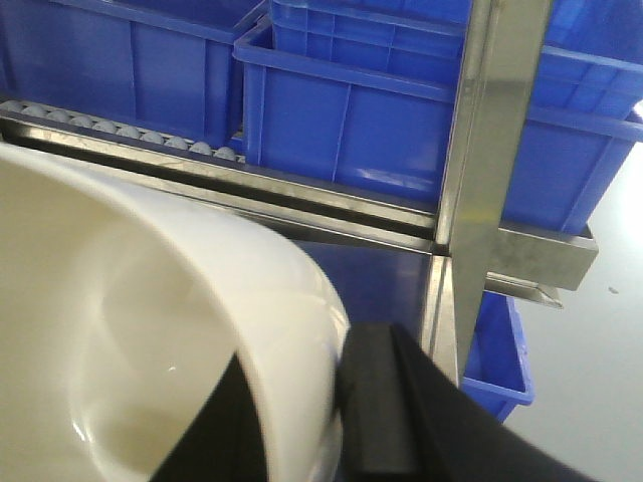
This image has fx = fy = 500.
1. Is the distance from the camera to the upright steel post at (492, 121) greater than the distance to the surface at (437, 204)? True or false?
False
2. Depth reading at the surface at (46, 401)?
0.163 metres
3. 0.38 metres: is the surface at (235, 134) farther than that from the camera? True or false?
True
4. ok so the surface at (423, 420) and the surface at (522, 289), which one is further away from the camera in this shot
The surface at (522, 289)
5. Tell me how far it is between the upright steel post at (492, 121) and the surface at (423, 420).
0.448 metres
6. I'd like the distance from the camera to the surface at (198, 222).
0.106 metres
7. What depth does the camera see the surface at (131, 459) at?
0.159 metres
